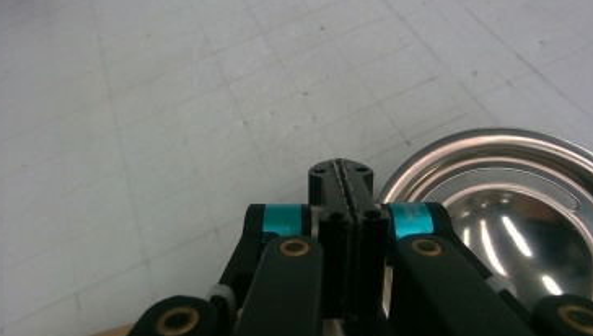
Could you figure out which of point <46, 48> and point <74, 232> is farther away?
point <46, 48>
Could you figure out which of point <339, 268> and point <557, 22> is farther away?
point <557, 22>
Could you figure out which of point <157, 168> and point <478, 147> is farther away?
point <157, 168>
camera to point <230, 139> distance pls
0.132 m
